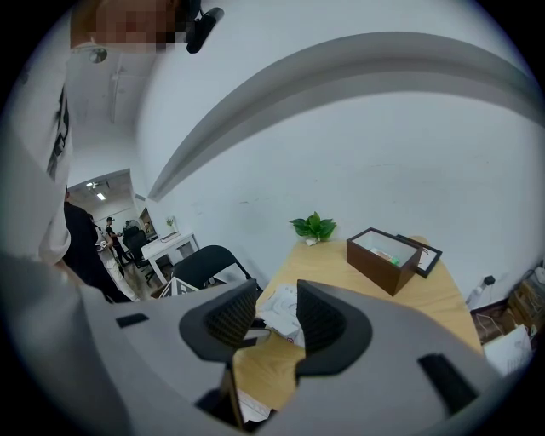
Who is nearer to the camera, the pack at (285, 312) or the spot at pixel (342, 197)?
pack at (285, 312)
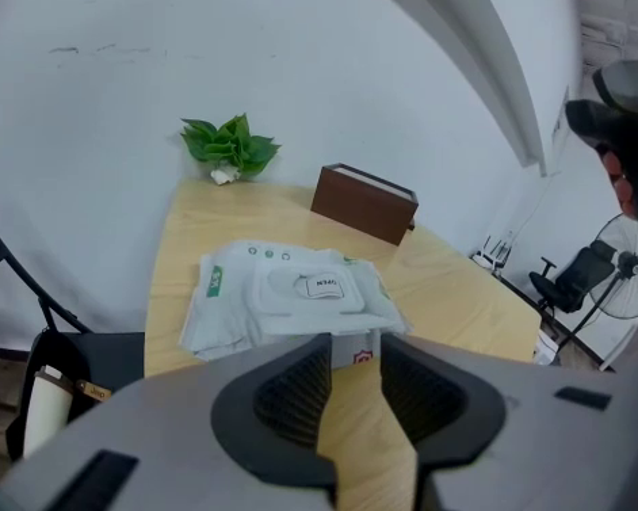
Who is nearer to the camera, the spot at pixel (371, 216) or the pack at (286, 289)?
pack at (286, 289)
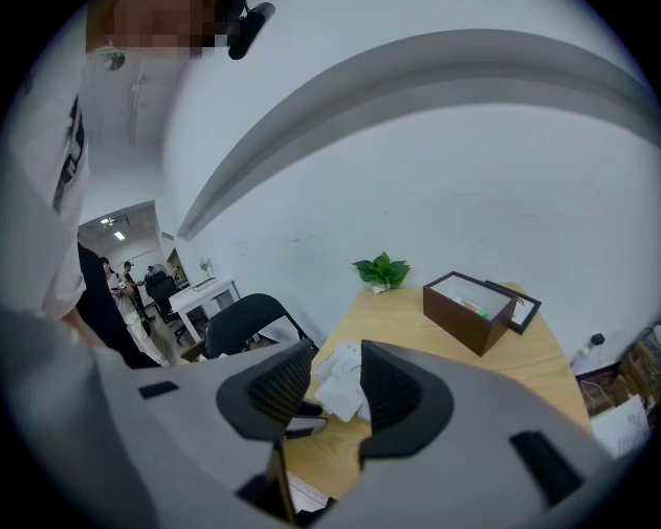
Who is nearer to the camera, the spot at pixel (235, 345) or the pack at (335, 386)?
pack at (335, 386)
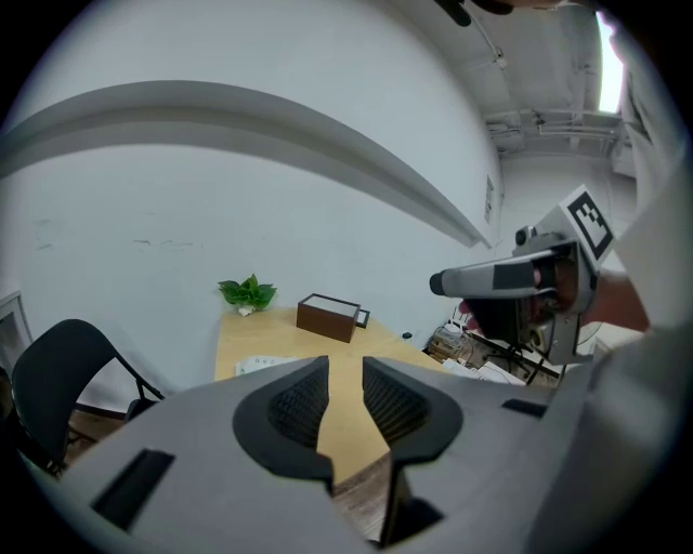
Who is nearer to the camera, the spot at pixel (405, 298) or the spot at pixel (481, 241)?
spot at pixel (405, 298)
